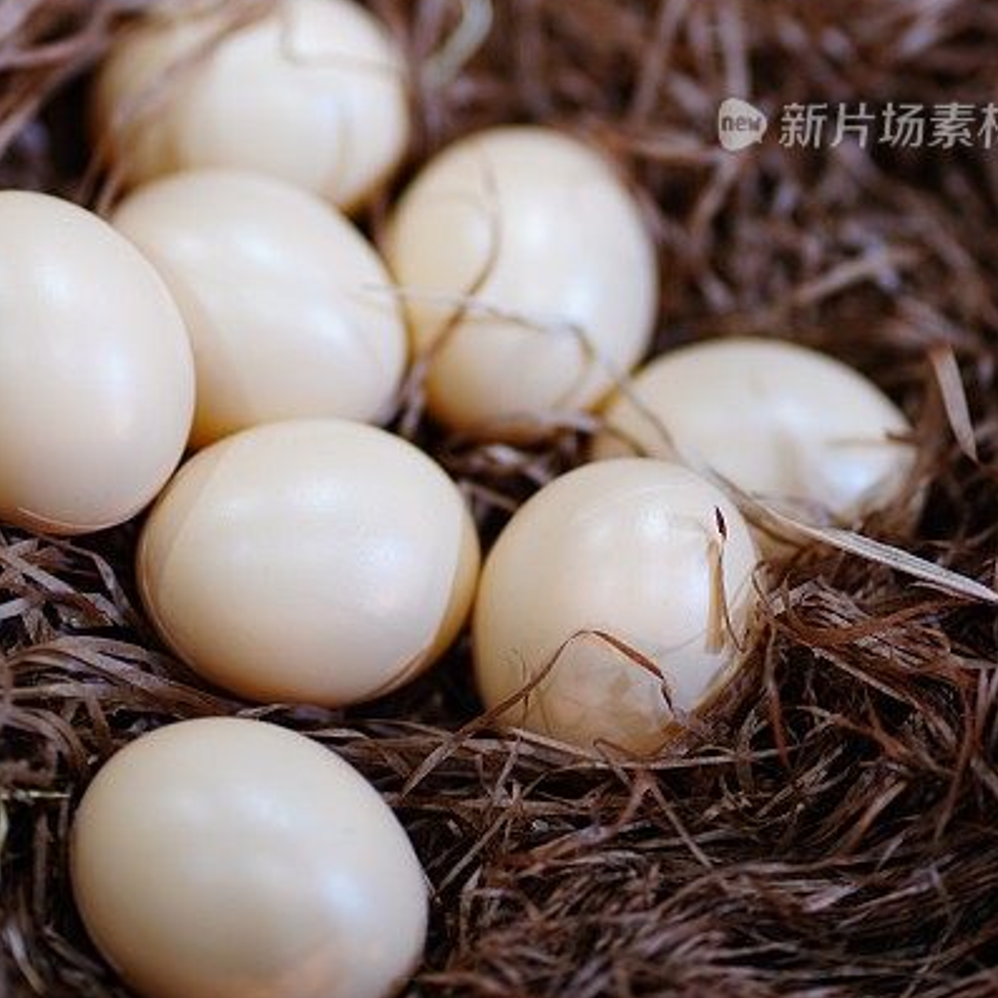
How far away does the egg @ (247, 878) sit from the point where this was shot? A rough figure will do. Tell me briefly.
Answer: Approximately 40 cm.
